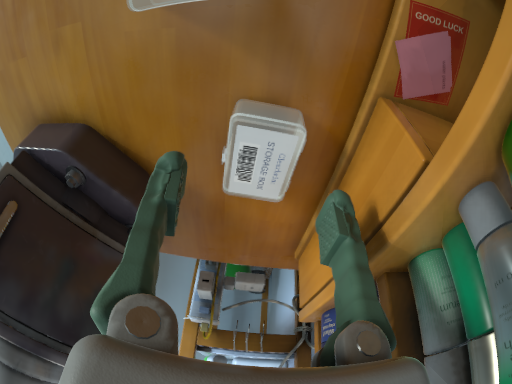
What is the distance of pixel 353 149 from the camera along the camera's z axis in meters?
0.192

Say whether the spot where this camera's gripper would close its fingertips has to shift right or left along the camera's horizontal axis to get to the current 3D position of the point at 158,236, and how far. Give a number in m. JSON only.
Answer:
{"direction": "left", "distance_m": 0.035}

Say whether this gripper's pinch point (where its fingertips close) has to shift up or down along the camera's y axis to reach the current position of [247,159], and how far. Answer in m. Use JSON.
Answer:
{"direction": "up", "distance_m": 0.026}

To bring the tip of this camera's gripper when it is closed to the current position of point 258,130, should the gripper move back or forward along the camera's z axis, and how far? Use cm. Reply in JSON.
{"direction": "forward", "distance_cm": 2.6}

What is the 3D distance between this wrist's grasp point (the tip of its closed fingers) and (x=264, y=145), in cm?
5.0

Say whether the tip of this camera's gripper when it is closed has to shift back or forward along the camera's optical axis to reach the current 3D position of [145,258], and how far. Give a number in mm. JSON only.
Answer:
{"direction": "back", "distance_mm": 68}

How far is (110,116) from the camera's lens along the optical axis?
192mm

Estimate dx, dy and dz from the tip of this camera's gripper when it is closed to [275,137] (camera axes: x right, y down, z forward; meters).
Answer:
(0.014, -0.039, 0.029)

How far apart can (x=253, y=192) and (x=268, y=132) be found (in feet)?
0.208

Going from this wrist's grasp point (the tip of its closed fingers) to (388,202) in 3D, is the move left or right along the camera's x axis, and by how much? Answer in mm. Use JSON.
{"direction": "right", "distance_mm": 82}

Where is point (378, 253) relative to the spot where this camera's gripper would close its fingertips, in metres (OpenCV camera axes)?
(0.080, 0.039, 0.002)

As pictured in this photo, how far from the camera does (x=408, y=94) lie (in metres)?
0.146

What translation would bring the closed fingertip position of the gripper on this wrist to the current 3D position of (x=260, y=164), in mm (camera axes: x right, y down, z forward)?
(3, -22, 49)

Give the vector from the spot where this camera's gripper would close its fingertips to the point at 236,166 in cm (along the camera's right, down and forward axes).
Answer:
(-1.6, -2.1, 5.2)

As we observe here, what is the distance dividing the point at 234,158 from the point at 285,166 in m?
0.040

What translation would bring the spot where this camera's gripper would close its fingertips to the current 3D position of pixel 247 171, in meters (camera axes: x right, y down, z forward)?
(-0.007, -0.017, 0.055)

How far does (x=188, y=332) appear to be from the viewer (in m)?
0.412

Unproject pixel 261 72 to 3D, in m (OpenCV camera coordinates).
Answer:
(0.004, -0.088, 0.161)

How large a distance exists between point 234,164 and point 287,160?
41 mm

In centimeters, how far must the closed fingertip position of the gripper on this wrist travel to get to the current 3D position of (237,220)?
16.8
